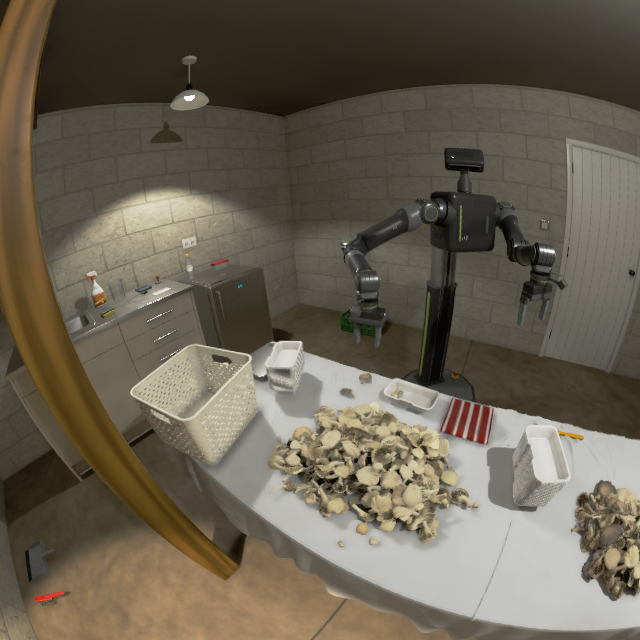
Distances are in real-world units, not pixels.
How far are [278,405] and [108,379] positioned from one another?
1283 mm

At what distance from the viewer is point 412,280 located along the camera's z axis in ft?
8.872

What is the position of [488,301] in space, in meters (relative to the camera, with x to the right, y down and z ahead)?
(1.611, -0.177, 2.297)

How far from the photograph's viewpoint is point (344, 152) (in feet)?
8.312

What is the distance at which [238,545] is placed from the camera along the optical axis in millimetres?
983

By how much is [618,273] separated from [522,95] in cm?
174.1

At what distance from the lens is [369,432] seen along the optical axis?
2.125ft

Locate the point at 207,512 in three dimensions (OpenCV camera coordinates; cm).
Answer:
(-60.5, 103.4, 114.5)

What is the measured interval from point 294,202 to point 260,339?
1.791m

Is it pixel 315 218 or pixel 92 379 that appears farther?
pixel 315 218

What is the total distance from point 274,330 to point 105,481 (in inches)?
105.39

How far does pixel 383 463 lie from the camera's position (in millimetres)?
563

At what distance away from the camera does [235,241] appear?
8.793 feet

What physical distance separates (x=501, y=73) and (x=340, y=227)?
2302mm

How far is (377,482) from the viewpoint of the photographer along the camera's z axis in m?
0.574

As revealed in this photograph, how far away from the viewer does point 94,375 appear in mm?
1270

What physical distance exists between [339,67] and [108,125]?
185.9 centimetres

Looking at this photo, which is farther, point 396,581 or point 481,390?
point 481,390

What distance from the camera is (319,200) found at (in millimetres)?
2956

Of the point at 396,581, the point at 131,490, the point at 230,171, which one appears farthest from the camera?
the point at 230,171

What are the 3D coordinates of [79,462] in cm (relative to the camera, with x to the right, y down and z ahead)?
(-165.9, 98.3, 120.2)

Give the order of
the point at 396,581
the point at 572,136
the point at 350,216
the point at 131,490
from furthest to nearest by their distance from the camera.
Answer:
the point at 350,216 → the point at 572,136 → the point at 131,490 → the point at 396,581

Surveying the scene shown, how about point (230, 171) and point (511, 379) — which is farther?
point (230, 171)
